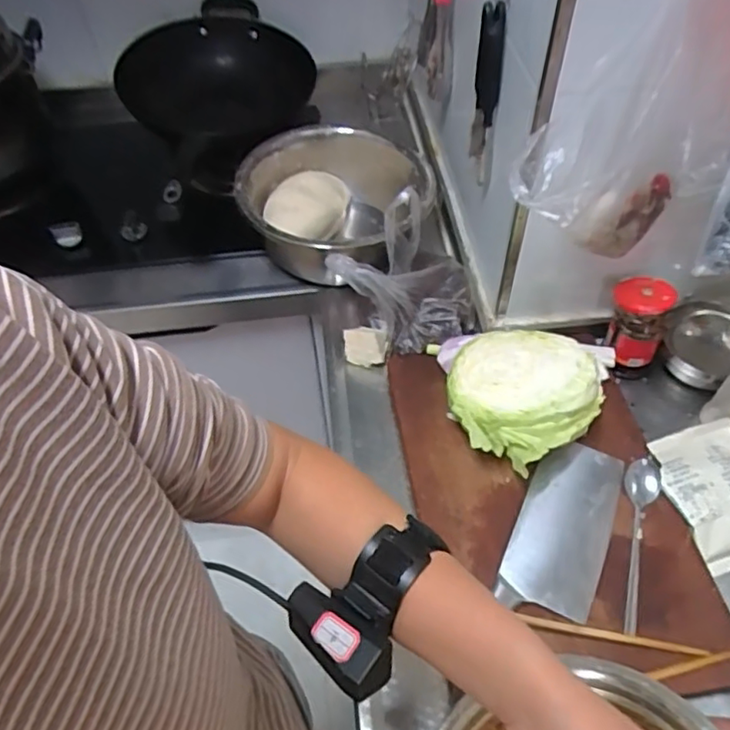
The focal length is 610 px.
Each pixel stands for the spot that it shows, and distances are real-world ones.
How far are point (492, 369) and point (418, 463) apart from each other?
0.446 feet

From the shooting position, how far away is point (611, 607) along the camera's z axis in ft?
1.884

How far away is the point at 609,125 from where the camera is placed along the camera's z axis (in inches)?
21.91

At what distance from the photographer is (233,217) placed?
3.271 ft

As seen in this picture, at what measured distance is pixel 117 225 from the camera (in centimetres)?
98.5

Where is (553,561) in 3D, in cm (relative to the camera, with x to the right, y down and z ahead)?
(18.7, 19.6, 60.5)

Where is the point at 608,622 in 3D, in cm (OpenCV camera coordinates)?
(22.6, 23.9, 56.4)

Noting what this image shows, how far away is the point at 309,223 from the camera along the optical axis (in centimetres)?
90.1

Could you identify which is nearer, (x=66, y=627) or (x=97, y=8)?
(x=66, y=627)

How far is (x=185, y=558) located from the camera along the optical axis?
287 millimetres

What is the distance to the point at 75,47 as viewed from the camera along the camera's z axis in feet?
4.017

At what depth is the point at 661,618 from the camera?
575 mm

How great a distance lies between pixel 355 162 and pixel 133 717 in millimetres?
864

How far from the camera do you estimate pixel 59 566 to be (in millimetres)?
233

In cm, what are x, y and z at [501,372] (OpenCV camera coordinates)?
(14.6, 0.8, 64.9)

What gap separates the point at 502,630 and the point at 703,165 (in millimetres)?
470

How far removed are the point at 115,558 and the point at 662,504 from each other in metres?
0.565

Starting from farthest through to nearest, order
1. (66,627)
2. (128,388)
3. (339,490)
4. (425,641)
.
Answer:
(339,490), (425,641), (128,388), (66,627)

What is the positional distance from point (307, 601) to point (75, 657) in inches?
6.17

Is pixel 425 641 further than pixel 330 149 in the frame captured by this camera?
No

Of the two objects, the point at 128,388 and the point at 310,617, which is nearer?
the point at 128,388

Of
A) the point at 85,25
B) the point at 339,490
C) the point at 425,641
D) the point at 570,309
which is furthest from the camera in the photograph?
the point at 85,25

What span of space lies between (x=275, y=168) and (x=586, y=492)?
26.22 inches
